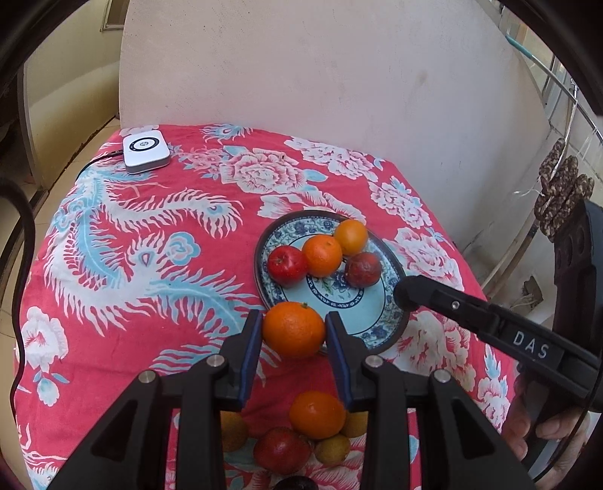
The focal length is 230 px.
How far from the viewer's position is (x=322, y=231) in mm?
231

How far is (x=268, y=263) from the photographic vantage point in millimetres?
170

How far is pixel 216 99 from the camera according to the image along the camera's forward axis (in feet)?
0.950

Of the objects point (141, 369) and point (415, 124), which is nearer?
point (141, 369)

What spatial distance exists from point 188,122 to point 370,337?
1.288ft

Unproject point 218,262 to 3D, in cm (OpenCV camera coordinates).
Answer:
(-5.9, 0.4, 18.1)

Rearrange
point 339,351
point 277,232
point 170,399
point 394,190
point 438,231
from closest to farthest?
point 170,399, point 339,351, point 277,232, point 438,231, point 394,190

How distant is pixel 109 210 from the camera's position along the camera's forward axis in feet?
0.571

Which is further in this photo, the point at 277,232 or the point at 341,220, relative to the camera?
the point at 341,220

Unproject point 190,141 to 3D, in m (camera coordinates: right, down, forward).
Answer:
(-0.147, -0.170, 0.284)

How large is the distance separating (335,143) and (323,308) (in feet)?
1.146

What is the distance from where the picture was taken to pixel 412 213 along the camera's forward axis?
342 mm

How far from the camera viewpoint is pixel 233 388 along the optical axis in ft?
0.226

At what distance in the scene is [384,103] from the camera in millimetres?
340

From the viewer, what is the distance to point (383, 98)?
0.331m

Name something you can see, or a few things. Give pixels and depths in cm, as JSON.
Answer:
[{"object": "white box", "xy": [146, 152], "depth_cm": 22.2}, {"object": "blue-patterned plate", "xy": [368, 313], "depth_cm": 18.8}, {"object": "red apple", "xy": [283, 450], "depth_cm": 9.0}, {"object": "dark red fruit", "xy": [363, 268], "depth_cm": 18.5}, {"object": "red floral cloth", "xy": [124, 241], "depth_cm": 16.4}]

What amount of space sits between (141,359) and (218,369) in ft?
0.292

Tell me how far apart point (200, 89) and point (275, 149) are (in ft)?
0.526
